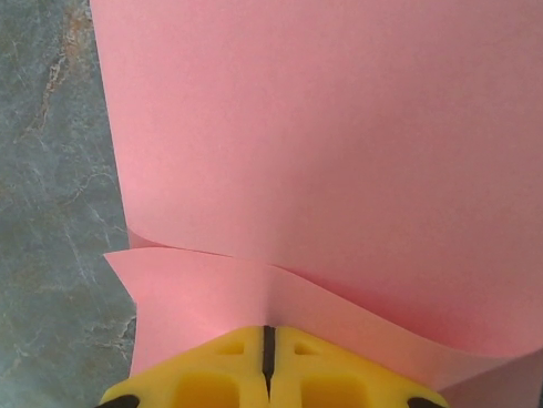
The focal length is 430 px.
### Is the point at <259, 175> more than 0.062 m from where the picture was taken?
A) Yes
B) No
A

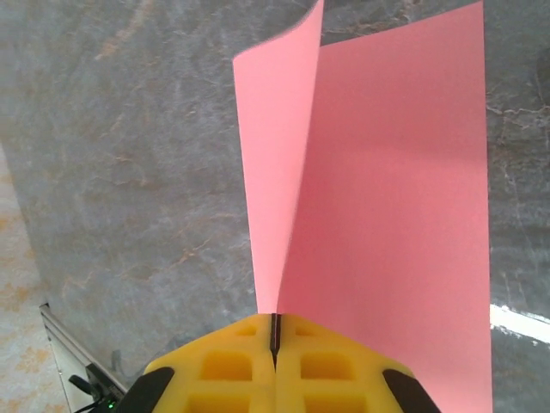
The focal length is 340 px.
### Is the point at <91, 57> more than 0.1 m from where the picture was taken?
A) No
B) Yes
B

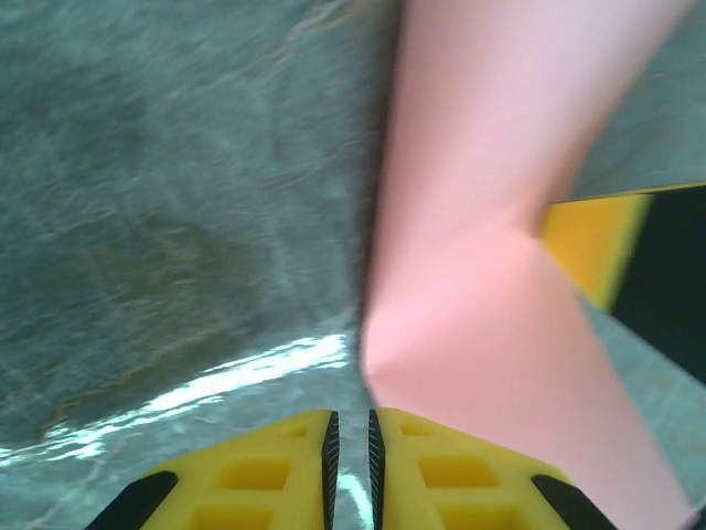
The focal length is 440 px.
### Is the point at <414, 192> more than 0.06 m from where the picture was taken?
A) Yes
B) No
A

